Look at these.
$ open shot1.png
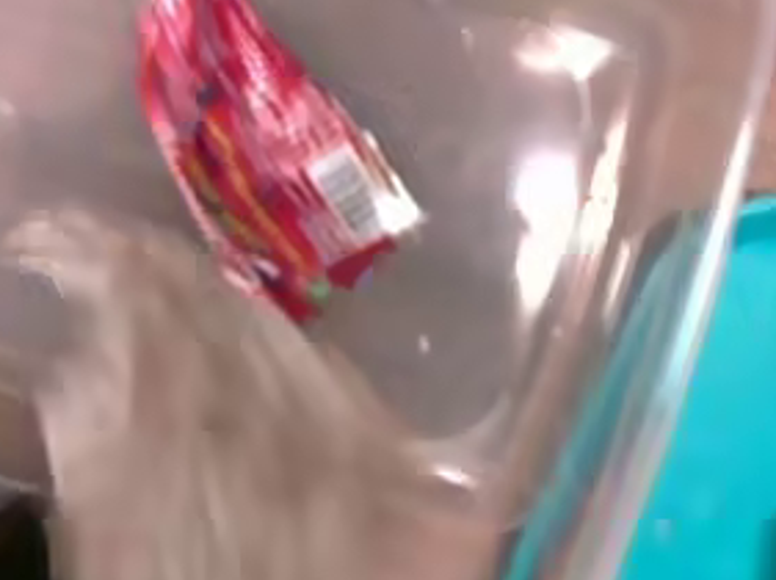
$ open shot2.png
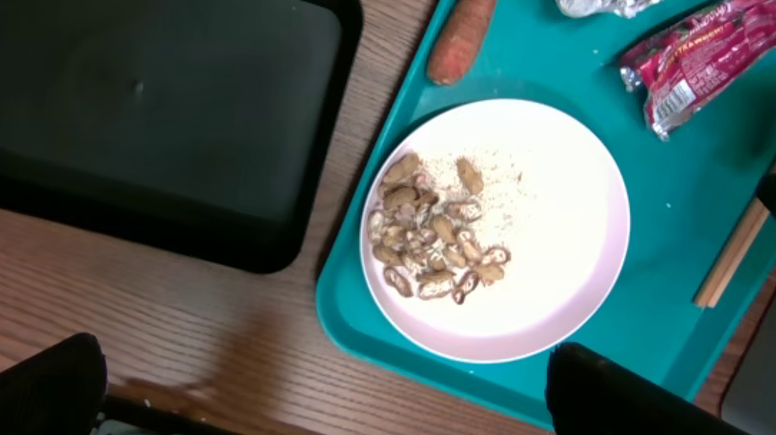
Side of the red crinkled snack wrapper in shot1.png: left.
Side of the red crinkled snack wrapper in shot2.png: right.
